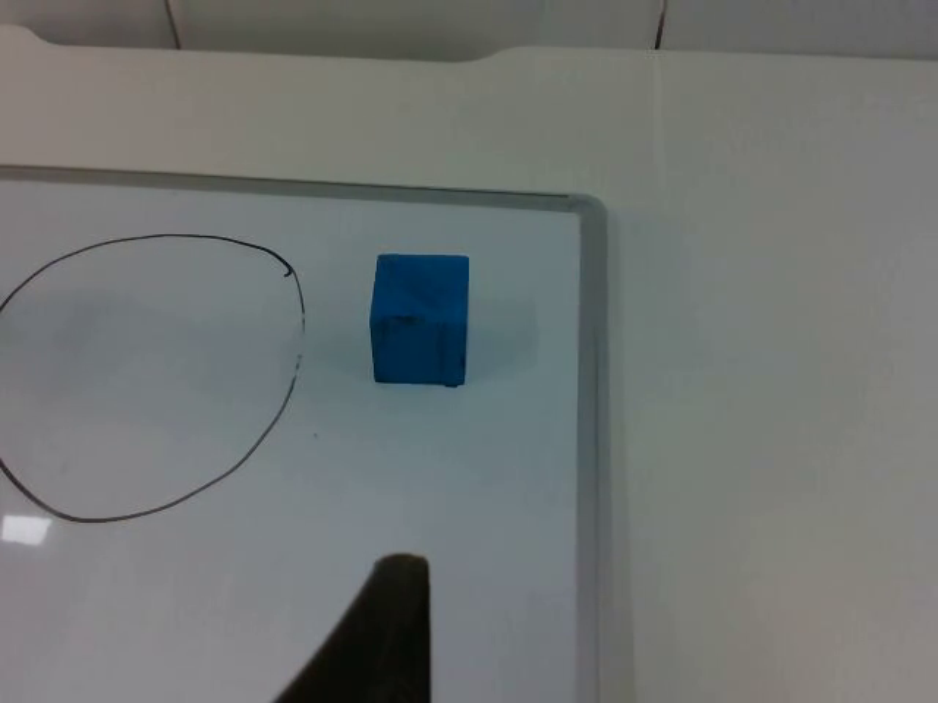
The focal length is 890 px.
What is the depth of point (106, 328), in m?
0.514
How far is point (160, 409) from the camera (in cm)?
47.6
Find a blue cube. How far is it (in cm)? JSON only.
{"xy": [421, 321], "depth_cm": 44.8}
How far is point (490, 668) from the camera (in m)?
0.381
